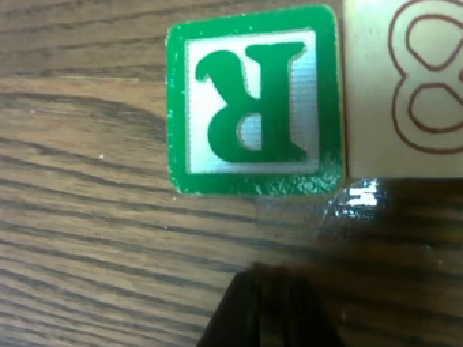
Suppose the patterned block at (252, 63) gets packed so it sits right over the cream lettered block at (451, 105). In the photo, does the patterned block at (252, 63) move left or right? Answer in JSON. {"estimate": "right"}
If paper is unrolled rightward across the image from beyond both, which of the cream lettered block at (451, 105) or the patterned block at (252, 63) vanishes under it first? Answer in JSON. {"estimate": "the patterned block"}
